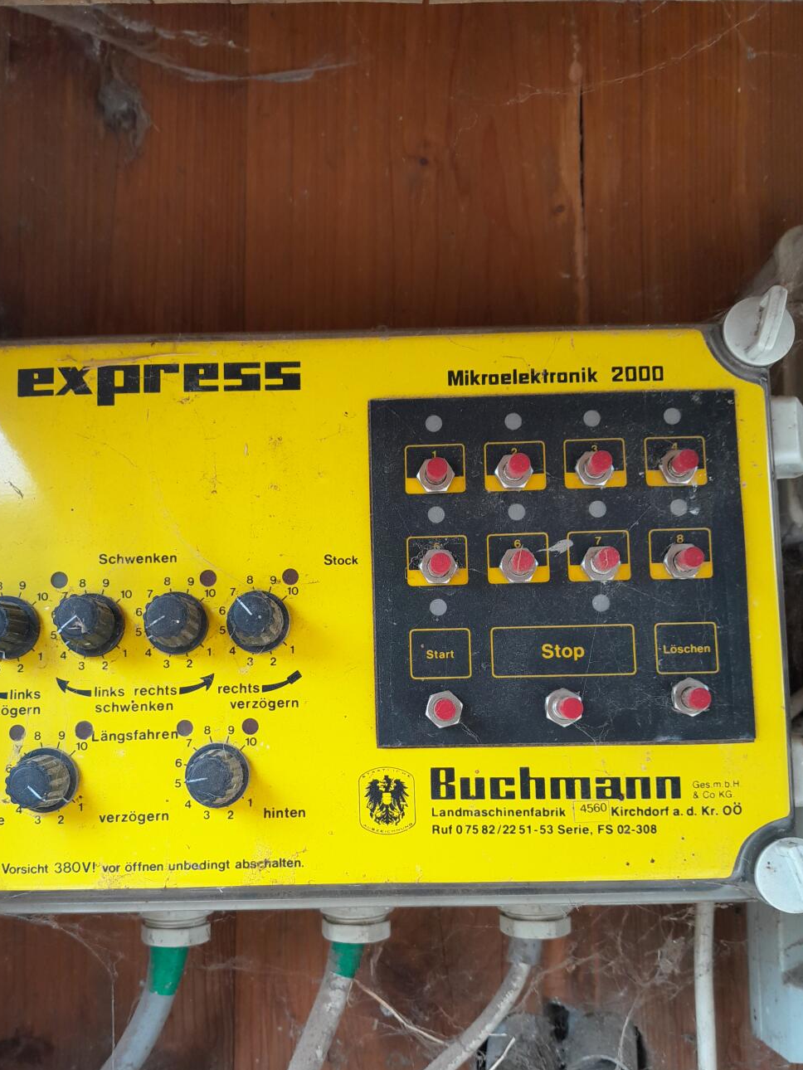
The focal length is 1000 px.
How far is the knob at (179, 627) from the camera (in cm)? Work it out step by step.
Endpoints: (143, 623), (207, 623)
Actual size ≈ 2.2 cm
Size in pixels = 207 − 143 = 64 px
Depth = focal length × actual size ÷ size in pixels = 1000 × 2.2 ÷ 64 = 34.4 cm
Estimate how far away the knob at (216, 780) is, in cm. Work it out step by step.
Endpoints: (184, 776), (249, 776)
Actual size ≈ 2.2 cm
Size in pixels = 249 − 184 = 65 px
Depth = focal length × actual size ÷ size in pixels = 1000 × 2.2 ÷ 65 = 33.8 cm
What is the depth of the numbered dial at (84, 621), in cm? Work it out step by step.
Endpoints: (53, 624), (124, 624)
Actual size ≈ 2.4 cm
Size in pixels = 124 − 53 = 71 px
Depth = focal length × actual size ÷ size in pixels = 1000 × 2.4 ÷ 71 = 33.8 cm
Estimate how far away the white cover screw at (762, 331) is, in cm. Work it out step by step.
Endpoints: (768, 288), (768, 368)
Actual size ≈ 2.8 cm
Size in pixels = 368 − 288 = 80 px
Depth = focal length × actual size ÷ size in pixels = 1000 × 2.8 ÷ 80 = 35.0 cm
